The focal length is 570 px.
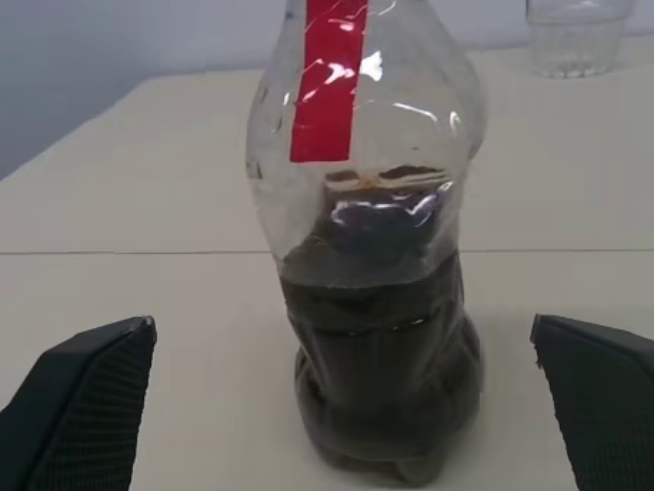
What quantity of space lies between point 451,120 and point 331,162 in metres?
0.030

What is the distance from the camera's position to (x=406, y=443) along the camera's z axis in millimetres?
153

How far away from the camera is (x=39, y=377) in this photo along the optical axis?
0.069 m

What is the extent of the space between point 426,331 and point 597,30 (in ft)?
1.378

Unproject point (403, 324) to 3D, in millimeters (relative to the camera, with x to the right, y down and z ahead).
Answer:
(19, 20, 138)

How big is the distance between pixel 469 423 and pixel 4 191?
16.03 inches

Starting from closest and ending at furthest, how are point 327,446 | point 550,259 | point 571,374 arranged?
1. point 571,374
2. point 327,446
3. point 550,259

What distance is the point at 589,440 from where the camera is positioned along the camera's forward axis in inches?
3.35

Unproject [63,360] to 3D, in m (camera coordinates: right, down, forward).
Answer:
(-0.035, 0.015, 0.073)

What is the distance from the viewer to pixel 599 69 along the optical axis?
1.563 ft

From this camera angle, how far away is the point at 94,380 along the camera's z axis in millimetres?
72

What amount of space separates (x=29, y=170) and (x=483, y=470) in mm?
450

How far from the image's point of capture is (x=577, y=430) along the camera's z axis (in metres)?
0.089

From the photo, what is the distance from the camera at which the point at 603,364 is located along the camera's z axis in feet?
0.270

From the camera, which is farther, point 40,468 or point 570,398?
point 570,398

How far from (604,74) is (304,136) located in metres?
0.440

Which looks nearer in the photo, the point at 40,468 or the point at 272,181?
the point at 40,468

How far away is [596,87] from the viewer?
450mm

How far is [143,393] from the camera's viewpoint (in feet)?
0.303

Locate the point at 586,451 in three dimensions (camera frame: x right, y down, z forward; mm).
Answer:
(40, 32, 85)

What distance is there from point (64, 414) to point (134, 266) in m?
0.250

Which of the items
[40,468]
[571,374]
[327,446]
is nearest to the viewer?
[40,468]

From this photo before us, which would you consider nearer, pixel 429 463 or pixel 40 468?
pixel 40 468
